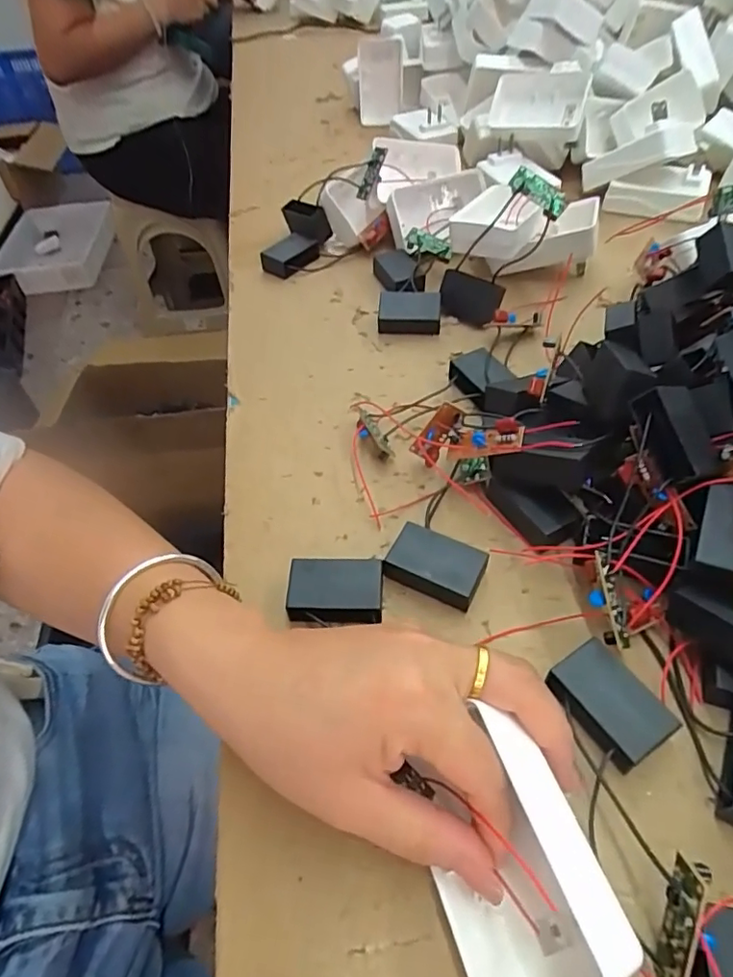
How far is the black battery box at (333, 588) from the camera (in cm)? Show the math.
Opposite edges: (286, 593), (382, 593)
Physical size ≈ 4.9 cm
Apparent size = 382 - 286 = 96 px
Focal length ≈ 560 px
Distance = focal length * physical size / apparent size = 560 * 4.9 / 96 = 28.6 cm
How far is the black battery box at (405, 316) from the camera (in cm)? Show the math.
Opposite edges: (377, 313), (440, 313)
Physical size ≈ 4.9 cm
Apparent size = 440 - 377 = 63 px
Distance = focal length * physical size / apparent size = 560 * 4.9 / 63 = 43.6 cm
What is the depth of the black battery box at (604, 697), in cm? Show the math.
Opposite edges: (569, 654), (655, 750)
Physical size ≈ 5.6 cm
Apparent size = sqrt((655 - 569)^2 + (750 - 654)^2) = 129 px
Distance = focal length * physical size / apparent size = 560 * 5.6 / 129 = 24.3 cm
